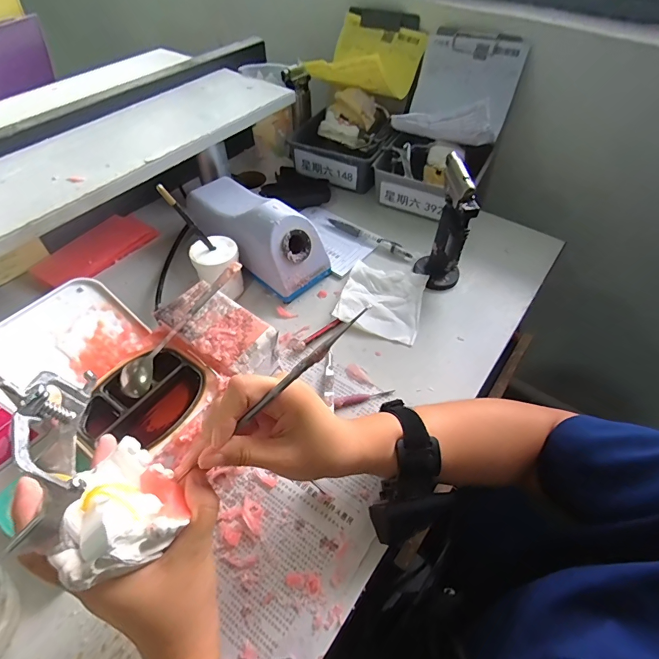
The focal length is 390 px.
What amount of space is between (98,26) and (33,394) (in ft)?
4.385

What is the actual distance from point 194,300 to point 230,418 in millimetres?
211

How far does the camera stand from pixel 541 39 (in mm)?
613

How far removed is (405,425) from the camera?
0.322 m

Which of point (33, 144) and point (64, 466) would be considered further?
point (33, 144)

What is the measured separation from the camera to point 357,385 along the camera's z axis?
43.3 cm

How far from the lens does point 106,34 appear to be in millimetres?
1085

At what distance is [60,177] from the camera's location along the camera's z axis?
1.460ft

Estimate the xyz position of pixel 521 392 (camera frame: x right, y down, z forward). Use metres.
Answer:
(0.499, 0.164, 1.017)

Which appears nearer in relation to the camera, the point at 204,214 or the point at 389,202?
the point at 204,214

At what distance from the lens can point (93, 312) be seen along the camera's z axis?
423 mm

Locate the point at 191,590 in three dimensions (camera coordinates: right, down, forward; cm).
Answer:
(-8.5, 15.9, 23.9)

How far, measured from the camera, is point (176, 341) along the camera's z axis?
39.6cm

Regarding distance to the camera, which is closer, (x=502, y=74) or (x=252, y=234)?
(x=252, y=234)

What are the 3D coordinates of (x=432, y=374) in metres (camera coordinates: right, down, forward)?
(0.117, 0.052, 0.446)

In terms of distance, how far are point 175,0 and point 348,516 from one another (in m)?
1.223

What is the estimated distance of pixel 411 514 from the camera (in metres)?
0.316

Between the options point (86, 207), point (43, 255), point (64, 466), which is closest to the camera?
point (64, 466)

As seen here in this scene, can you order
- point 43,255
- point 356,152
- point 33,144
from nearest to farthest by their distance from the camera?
1. point 33,144
2. point 43,255
3. point 356,152

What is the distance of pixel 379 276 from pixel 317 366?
16.2 centimetres

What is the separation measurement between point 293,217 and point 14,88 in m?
0.602

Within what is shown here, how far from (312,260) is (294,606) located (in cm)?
36.7

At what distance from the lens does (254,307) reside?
0.503 metres
